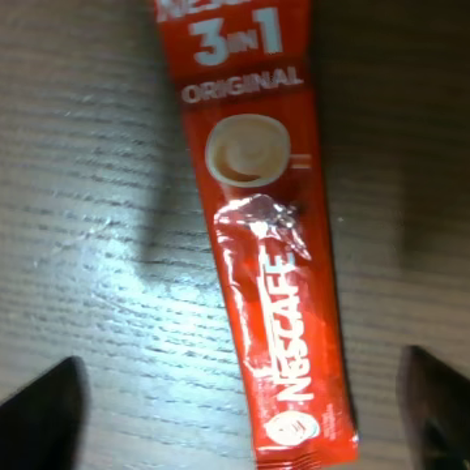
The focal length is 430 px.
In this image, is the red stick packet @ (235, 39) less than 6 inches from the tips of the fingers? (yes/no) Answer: yes
